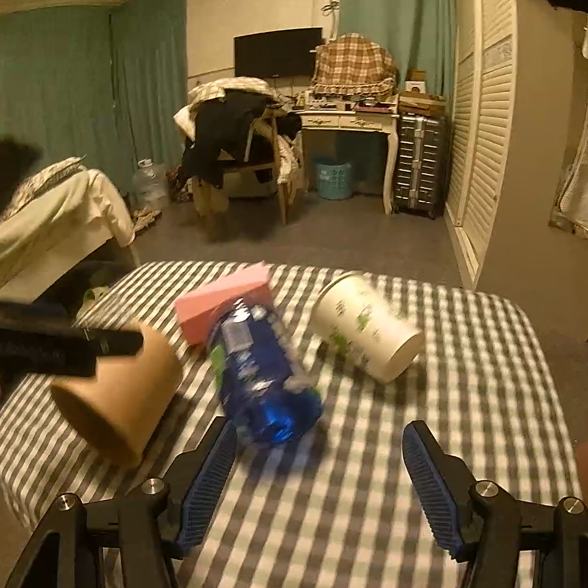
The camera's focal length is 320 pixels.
If the brown paper cup @ (113, 410) were pushed toward the right edge of the photo, would it get horizontally farther from the blue bottle @ (269, 398)?
no

Suppose a robot labels objects in order along a horizontal pass, and the white printed paper cup @ (350, 316) gets an earlier label than the brown paper cup @ (113, 410). Did it start at the left or right?
right

Suppose someone insists the brown paper cup @ (113, 410) is not closer to the camera than the white printed paper cup @ (350, 316). Are they wrong or right?
wrong

After exchanging the positions of the white printed paper cup @ (350, 316) and the brown paper cup @ (113, 410), would the camera see the brown paper cup @ (113, 410) as the more distant of the two?
yes

If this photo were flipped vertically, which side would the pink block @ (197, 307) be on, right or left?
left

Should I tell a person facing the camera to turn to their left from the pink block @ (197, 307) to find the white printed paper cup @ (350, 316)?
yes

